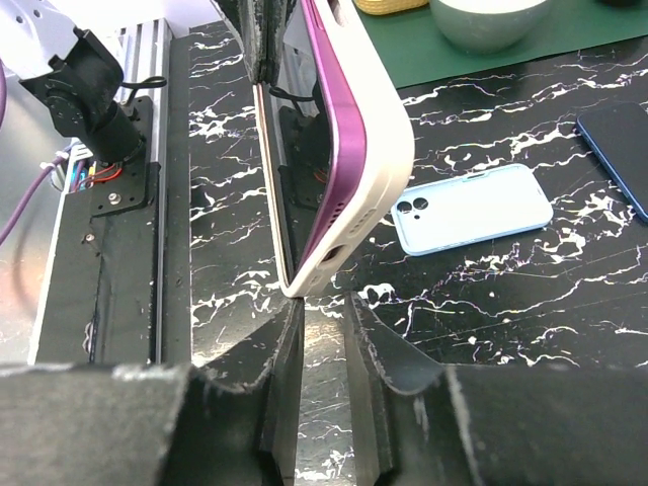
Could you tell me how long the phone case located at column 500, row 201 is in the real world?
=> 15.2 centimeters or so.
